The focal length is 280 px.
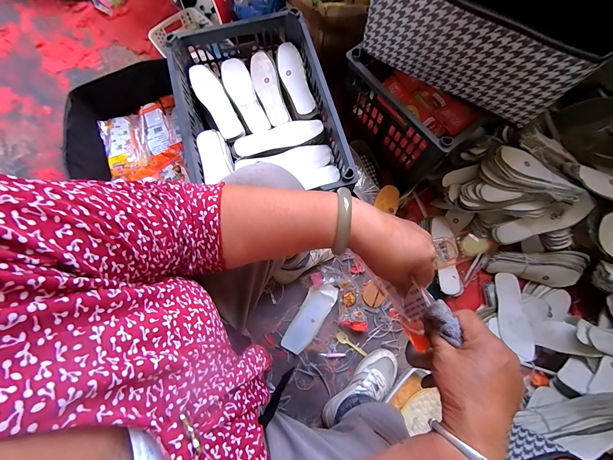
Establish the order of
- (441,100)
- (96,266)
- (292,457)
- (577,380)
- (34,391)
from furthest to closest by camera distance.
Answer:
1. (441,100)
2. (577,380)
3. (292,457)
4. (96,266)
5. (34,391)

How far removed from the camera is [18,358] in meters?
0.145

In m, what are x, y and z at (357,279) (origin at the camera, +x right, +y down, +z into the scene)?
(0.149, 0.143, 0.806)

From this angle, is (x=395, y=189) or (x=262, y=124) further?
(x=395, y=189)

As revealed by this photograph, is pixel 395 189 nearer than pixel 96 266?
No

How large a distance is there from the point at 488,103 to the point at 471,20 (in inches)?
7.01

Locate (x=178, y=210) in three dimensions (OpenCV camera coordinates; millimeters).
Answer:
(-130, -20, 280)

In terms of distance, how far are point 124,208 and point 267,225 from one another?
0.129m

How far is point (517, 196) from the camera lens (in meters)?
0.694

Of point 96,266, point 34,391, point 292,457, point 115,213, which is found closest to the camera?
point 34,391

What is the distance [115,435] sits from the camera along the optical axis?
17.8cm

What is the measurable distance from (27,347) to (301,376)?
70.5 cm

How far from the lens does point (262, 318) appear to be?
0.791 metres

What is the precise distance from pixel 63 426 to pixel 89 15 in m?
1.536

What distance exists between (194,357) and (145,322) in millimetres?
54

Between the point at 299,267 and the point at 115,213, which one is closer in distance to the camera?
the point at 115,213

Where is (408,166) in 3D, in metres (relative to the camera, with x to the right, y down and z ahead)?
(0.292, -0.184, 0.798)

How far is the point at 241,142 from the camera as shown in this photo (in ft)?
2.323

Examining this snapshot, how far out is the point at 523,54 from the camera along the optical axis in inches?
18.90

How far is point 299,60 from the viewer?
0.740 m

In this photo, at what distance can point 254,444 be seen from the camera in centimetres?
24.7

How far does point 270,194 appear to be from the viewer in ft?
1.001

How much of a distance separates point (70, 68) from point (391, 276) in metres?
1.370
